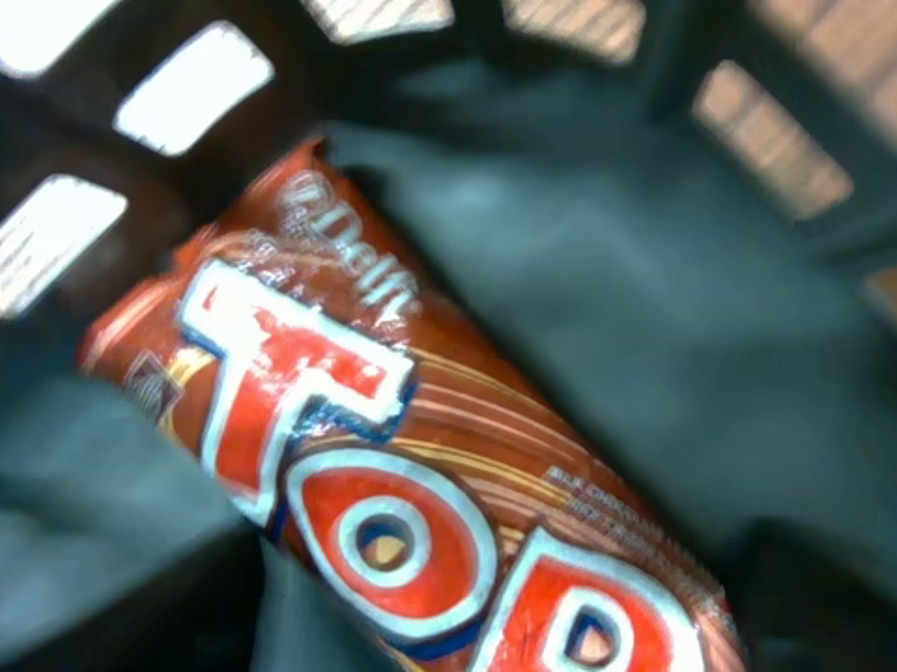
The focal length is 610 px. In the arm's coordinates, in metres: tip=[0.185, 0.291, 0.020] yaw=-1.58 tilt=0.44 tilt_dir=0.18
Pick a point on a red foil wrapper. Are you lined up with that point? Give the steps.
Red foil wrapper: at (376, 437)
Going straight down, the gripper lands at: (493, 551)
Gap right in the image ≈ -0.016 m
Gap up in the image ≈ 0.020 m
Image right, in the arm's axes = (cos(yaw), sin(yaw)) = (cos(-1.58), sin(-1.58)) = (-0.009, -1.000)
Image up, in the arm's axes = (-sin(yaw), cos(yaw)) = (1.000, -0.009)
Move = gap right * image right + gap up * image up = -0.016 * (-0.009, -1.000) + 0.020 * (1.000, -0.009) = (0.020, 0.016) m
New position = tip + move = (0.185, 0.291) + (0.020, 0.016) = (0.205, 0.307) m
Distance to move = sqrt(0.020^2 + 0.016^2) = 0.026 m
Lined up (within 0.02 m)? 0.026 >= 0.02, so no
